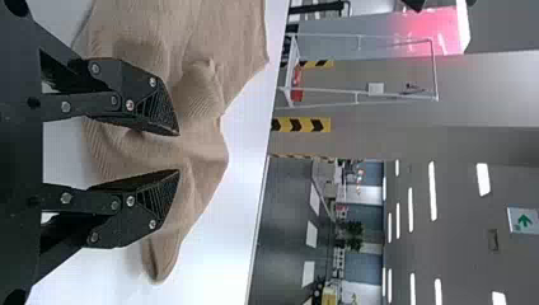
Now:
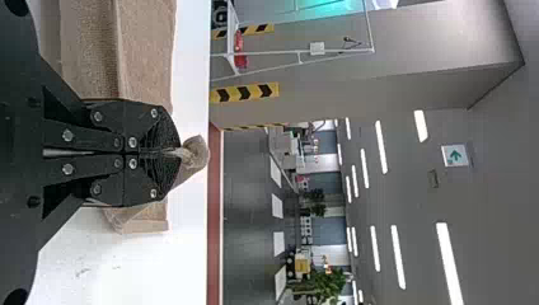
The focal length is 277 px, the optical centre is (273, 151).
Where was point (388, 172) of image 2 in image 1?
[437, 219]
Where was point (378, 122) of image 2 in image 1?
[431, 163]
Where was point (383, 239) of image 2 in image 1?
[423, 292]
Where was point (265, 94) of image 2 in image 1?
[316, 129]
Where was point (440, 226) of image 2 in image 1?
[497, 297]
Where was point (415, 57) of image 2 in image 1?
[485, 110]
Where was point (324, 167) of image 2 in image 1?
[366, 199]
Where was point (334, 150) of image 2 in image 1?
[379, 183]
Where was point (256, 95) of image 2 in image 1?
[307, 129]
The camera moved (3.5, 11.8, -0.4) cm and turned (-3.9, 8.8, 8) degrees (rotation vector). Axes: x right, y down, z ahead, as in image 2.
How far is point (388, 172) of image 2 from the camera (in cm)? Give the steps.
Same point in image 1: (437, 219)
Lens distortion: small
With the camera's turn undone = (437, 219) rotated by (3.9, -8.8, -8) degrees = (388, 177)
Parallax in y = 177 - 172 = 5 px, too small to triangulate
Depth ≈ 614.7 cm
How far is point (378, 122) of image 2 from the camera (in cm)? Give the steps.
Same point in image 1: (431, 163)
Lens distortion: small
With the camera's turn undone = (431, 163) rotated by (3.9, -8.8, -8) degrees = (378, 126)
Parallax in y = 126 - 122 = 4 px, too small to triangulate
Depth ≈ 663.0 cm
